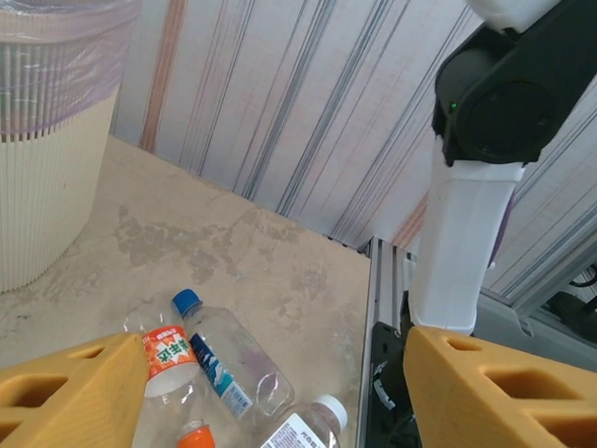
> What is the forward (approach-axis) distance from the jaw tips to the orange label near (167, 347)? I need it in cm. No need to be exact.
20
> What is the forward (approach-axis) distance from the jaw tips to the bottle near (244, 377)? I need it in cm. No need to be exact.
20
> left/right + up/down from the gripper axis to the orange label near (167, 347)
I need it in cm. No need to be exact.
10 to the left, 21 down
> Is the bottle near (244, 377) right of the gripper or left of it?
left
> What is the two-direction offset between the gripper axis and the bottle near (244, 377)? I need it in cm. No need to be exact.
3 to the left, 25 down
